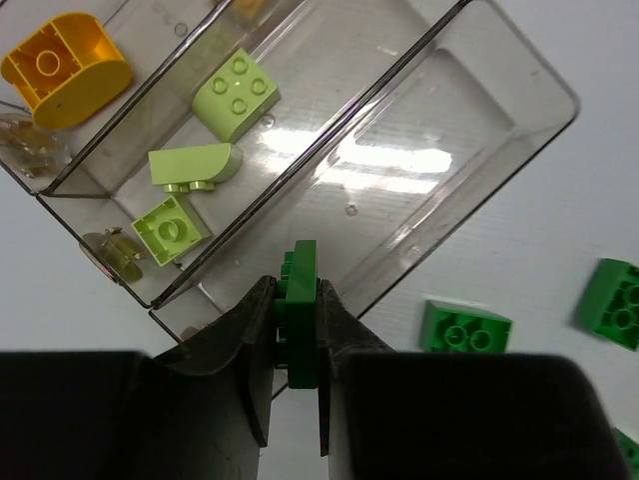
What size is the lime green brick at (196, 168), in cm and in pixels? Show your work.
Physical span ≈ 5.2 cm
Opposite edges: (151, 173), (240, 164)
Span in pixels = √((240 − 151)² + (173 − 164)²) = 89 px
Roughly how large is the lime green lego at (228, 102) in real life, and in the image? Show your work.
Physical span ≈ 4.7 cm
Opposite edges: (205, 125), (262, 71)
Span in pixels = √((262 − 205)² + (125 − 71)²) = 79 px
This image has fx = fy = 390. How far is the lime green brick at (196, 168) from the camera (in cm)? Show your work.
Depth = focal length × physical span / span in pixels = 390 × 5.2 / 89 = 22.8 cm
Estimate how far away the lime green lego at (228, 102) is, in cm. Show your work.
Depth = focal length × physical span / span in pixels = 390 × 4.7 / 79 = 23.2 cm
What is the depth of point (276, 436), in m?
0.273
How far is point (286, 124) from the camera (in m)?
0.250
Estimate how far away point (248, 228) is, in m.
0.257
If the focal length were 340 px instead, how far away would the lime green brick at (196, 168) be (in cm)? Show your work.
Depth = focal length × physical span / span in pixels = 340 × 5.2 / 89 = 19.9 cm
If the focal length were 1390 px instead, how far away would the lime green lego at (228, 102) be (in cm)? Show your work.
Depth = focal length × physical span / span in pixels = 1390 × 4.7 / 79 = 82.7 cm
